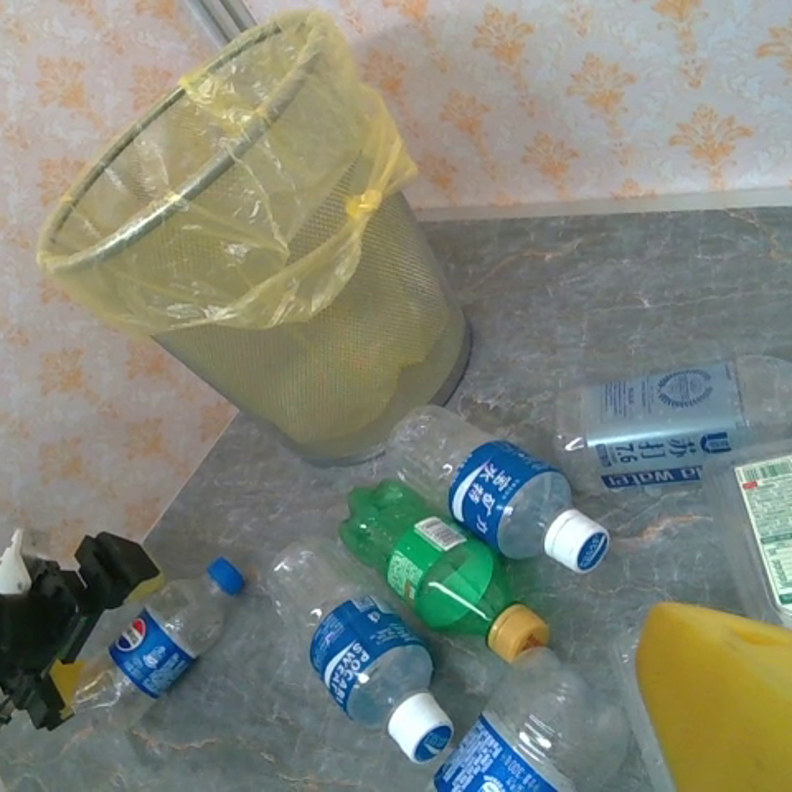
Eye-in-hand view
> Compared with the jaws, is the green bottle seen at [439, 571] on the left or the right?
Right.
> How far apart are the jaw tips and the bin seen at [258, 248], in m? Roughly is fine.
Around 0.31 m.
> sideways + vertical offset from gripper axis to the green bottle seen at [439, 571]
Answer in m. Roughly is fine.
0.07 m to the right / 0.19 m down.
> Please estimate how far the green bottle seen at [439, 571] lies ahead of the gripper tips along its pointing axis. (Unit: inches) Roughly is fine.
Around 9 in.
